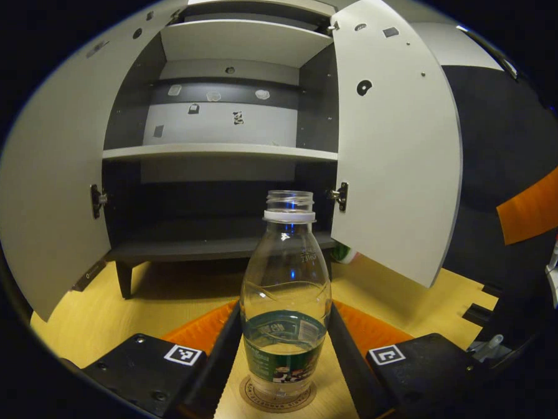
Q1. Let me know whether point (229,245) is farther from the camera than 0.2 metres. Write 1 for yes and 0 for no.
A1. 1

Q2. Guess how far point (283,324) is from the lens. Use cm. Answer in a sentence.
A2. From the viewpoint of this photo, point (283,324) is 10.0 centimetres away.

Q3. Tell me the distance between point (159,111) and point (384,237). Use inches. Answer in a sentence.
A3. From point (159,111) to point (384,237) it is 26.8 inches.

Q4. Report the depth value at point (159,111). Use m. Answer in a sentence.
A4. The estimated depth of point (159,111) from the camera is 0.456 metres.

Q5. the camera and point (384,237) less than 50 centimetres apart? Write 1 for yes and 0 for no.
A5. 1

